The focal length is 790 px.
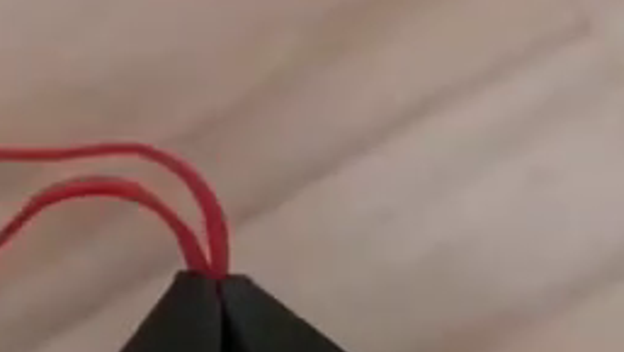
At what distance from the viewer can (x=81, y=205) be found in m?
0.134

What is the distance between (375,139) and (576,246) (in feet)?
0.132

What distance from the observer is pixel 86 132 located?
134 mm

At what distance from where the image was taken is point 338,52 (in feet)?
0.472

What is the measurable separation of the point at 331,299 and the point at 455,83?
0.044 metres

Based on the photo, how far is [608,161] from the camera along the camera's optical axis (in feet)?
0.502

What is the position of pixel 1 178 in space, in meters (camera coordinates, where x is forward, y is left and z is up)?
(0.131, 0.054, 0.000)

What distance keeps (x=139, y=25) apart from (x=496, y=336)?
0.274 feet

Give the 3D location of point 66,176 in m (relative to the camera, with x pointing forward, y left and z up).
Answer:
(0.133, 0.043, 0.000)

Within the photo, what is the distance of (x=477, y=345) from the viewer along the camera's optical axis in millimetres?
147

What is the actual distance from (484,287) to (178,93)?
0.064m

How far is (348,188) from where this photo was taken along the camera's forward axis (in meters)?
0.143

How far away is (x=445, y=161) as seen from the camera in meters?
0.147

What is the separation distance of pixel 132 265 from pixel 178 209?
1.3 cm

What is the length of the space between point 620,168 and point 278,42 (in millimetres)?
65

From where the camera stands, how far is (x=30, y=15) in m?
0.133

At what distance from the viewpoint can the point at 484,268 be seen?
0.484ft

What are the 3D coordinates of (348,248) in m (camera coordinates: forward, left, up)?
(0.143, -0.006, -0.013)
